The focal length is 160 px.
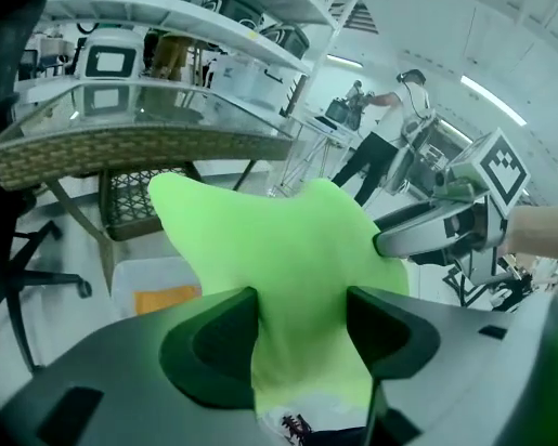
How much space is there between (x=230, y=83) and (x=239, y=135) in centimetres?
109.8

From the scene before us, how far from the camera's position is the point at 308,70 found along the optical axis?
86.2 cm

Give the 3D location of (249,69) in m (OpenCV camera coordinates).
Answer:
(-0.231, -1.020, 0.840)

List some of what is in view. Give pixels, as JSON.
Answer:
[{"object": "fabric", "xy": [283, 254]}]

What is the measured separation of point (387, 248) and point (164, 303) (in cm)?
56.7

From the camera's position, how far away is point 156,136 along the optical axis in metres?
0.205

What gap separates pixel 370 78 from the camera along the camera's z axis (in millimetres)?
3154

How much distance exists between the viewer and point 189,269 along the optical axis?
19.80 inches

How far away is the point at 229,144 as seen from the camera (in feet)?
0.981

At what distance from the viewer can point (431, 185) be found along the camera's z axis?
178.61 inches

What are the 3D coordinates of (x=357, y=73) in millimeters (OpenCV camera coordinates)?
(2142, -4369, 3289)

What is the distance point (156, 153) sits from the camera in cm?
22.1

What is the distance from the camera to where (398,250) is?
12.4 centimetres
